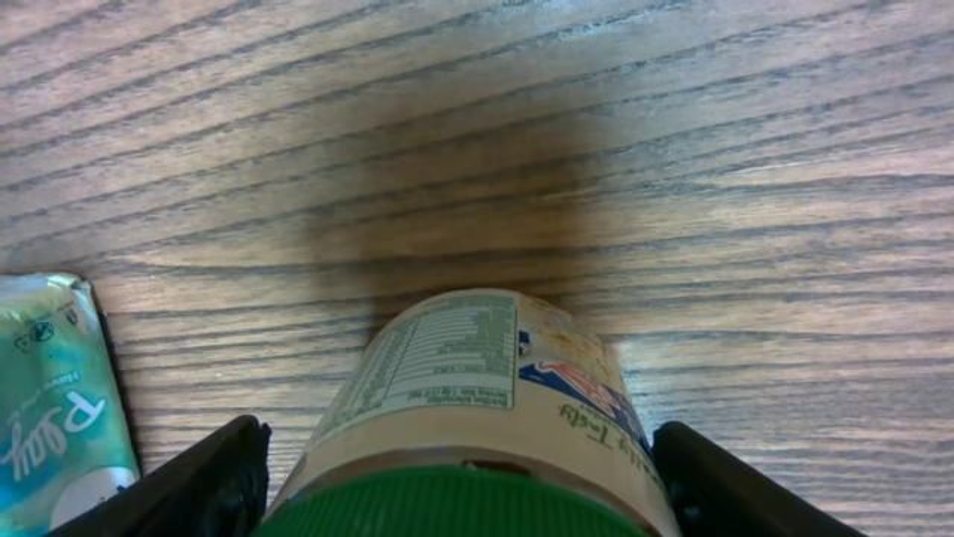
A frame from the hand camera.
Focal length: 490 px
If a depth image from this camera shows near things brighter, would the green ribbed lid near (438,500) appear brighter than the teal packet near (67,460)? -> Yes.
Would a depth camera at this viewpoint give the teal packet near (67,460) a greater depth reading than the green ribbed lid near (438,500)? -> Yes.
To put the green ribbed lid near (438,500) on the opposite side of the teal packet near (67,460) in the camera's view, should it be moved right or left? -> Left.
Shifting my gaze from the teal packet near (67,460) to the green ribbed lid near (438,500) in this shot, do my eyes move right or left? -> Right.
